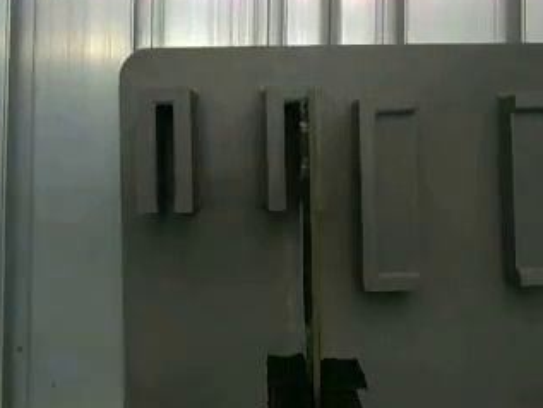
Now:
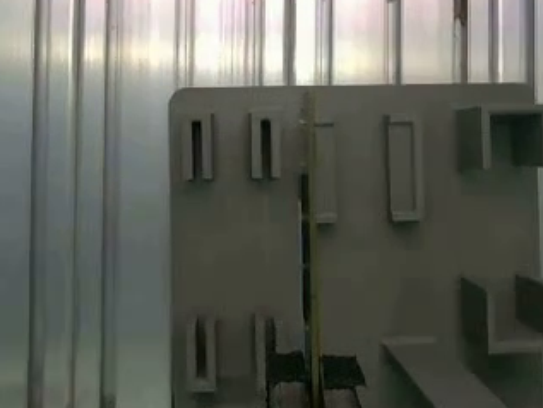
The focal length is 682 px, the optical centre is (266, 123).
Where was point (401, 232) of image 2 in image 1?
[531, 304]
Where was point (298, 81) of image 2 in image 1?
[346, 41]
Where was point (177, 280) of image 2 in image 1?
[133, 391]
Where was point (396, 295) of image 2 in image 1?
out of view
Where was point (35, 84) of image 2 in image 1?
out of view
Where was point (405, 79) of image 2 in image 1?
[530, 39]
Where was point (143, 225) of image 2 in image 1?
[74, 291]
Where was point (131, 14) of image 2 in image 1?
out of view
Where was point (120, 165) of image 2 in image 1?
[35, 185]
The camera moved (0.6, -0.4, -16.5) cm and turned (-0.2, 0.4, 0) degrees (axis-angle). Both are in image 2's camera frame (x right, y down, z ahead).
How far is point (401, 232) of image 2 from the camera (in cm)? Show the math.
Same point in image 1: (531, 304)
Lens distortion: small
With the camera's turn undone = (531, 304) rotated by (0.2, -0.4, 0) degrees = (525, 301)
Disparity in x = 525 − 401 = 124 px
Pixels from centre = 525 − 266 = 259 px
Depth = (focal length × move right − pixels from centre × move ahead) / disparity = (682 × 0.6 − 259 × (-16.5)) / 124 = (409.2 − (-4273.5)) / 124 = 4682.7 / 124 = 37.8 cm
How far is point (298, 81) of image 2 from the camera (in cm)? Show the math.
Same point in image 1: (346, 41)
Lens distortion: small
With the camera's turn undone = (346, 41) rotated by (0.2, -0.4, 0) degrees = (341, 39)
Disparity in x = 341 − 298 = 43 px
Pixels from centre = 341 − 266 = 75 px
Depth = (focal length × move right − pixels from centre × move ahead) / disparity = (682 × 0.6 − 75 × (-16.5)) / 43 = (409.2 − (-1237.5)) / 43 = 1646.7 / 43 = 38.3 cm
